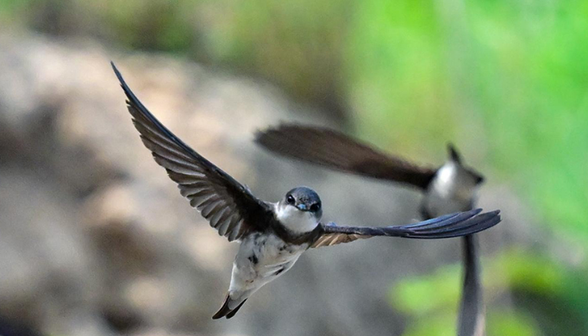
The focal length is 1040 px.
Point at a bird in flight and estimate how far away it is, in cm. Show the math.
Location: (266, 219)
Edges: (146, 146), (497, 222)
Size in the image = √((497 − 146)² + (222 − 146)²) = 359 px
True size ≈ 18.5 cm
Depth = focal length × true size / size in the image = 1040 × 18.5 / 359 = 53.6 cm
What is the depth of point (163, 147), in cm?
49.4
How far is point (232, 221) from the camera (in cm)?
55.5
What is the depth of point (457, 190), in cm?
66.2
